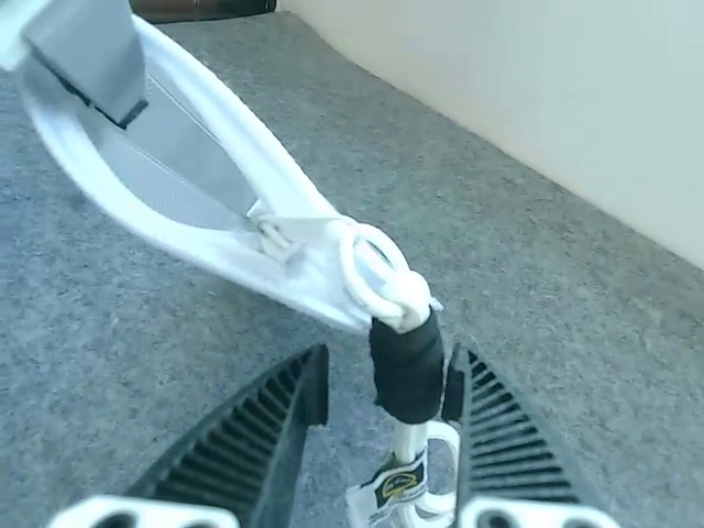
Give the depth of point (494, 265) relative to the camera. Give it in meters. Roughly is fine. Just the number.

0.36

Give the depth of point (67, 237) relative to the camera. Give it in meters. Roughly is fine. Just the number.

0.30

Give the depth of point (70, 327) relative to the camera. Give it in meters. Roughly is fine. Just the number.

0.25

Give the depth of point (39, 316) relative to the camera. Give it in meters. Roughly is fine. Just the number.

0.25

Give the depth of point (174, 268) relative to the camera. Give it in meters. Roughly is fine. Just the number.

0.29

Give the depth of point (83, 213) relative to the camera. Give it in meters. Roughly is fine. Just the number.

0.31

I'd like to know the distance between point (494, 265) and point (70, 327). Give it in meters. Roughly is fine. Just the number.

0.27

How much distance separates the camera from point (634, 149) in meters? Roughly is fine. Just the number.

0.42

